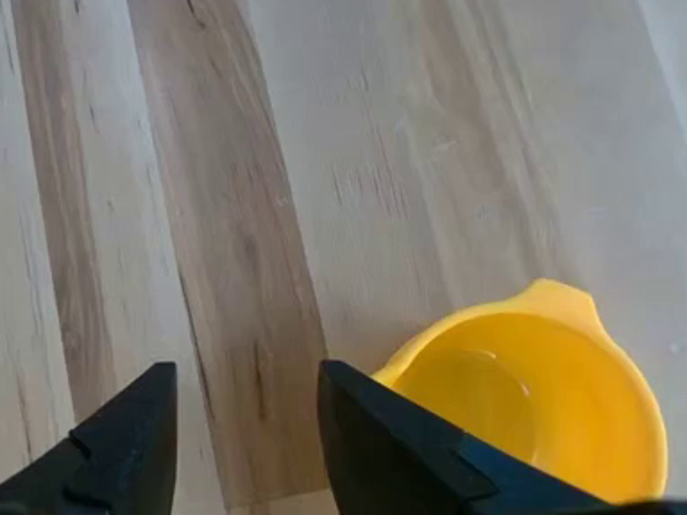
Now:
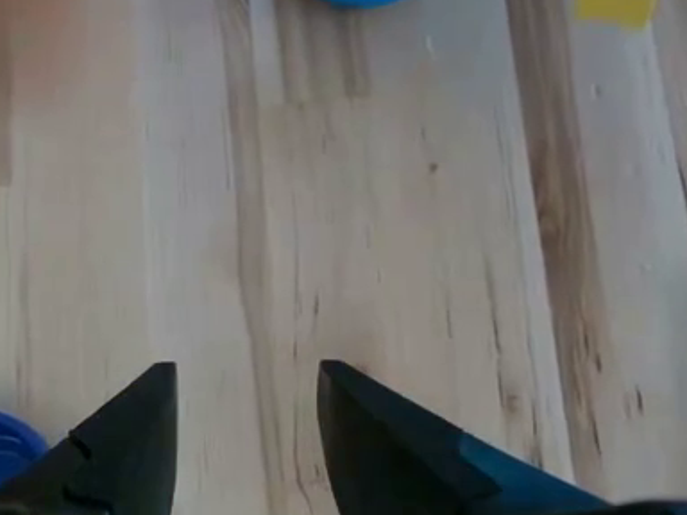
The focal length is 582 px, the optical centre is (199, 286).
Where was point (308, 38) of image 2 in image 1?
out of view
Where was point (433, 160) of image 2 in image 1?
out of view
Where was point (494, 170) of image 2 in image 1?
[23, 291]
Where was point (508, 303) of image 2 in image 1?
[39, 418]
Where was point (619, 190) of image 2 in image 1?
[131, 300]
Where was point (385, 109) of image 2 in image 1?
out of view
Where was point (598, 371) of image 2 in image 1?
hidden
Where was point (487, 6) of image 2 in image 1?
[14, 132]
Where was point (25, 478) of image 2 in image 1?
on the gripper
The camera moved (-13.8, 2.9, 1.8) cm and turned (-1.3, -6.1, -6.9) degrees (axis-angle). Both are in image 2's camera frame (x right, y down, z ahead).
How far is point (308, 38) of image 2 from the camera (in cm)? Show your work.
In image 1: out of view, so can't triangulate
Depth by eye: about 20.8 cm
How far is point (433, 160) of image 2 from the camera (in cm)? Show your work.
In image 1: out of view, so can't triangulate
Depth by eye: about 19.6 cm
